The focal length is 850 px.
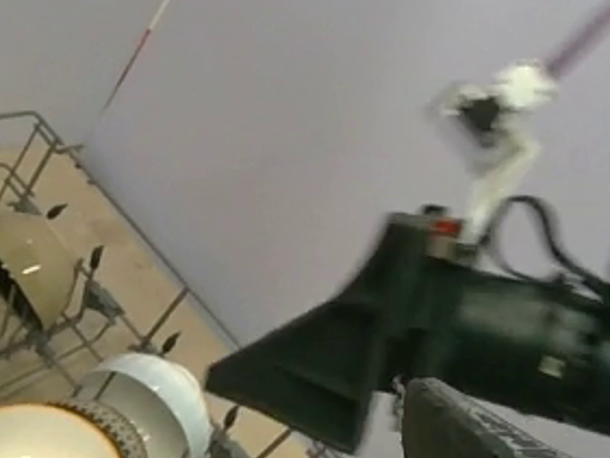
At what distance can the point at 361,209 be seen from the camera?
88.0 centimetres

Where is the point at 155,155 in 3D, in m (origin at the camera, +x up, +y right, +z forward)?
(0.089, -0.183, 1.015)

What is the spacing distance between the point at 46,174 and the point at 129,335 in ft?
0.780

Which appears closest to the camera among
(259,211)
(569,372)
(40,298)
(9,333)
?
(569,372)

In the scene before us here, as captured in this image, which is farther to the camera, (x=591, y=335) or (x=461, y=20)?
(x=461, y=20)

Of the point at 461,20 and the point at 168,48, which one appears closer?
the point at 461,20

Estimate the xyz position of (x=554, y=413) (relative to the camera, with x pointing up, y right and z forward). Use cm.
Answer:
(-7.7, 10.3, 36.4)

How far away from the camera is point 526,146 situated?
0.369 metres

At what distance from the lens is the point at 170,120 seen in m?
0.996

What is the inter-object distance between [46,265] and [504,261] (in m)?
0.417

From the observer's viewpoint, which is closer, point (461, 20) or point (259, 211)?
point (461, 20)

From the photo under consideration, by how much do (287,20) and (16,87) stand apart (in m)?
0.304

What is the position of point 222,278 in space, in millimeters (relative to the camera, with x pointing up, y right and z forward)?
(-59, -98, 987)

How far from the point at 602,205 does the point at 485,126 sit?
42.9cm

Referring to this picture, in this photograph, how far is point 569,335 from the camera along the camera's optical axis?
0.356 m

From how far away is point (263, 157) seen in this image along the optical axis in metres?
0.935

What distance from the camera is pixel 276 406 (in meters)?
0.370

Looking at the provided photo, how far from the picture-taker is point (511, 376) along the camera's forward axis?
36.0 cm

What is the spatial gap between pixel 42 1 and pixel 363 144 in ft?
1.170

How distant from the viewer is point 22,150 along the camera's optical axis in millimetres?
891

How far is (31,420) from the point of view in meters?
0.545

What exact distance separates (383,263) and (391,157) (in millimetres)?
518

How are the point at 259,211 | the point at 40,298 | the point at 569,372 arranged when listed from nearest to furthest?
1. the point at 569,372
2. the point at 40,298
3. the point at 259,211
